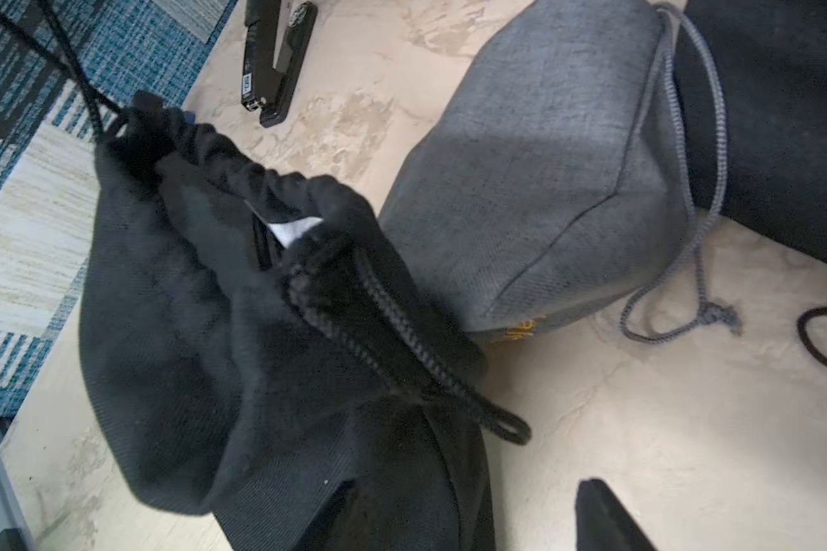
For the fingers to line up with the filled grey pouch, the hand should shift 0.036m right.
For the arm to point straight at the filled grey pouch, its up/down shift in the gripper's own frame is 0.040m up.
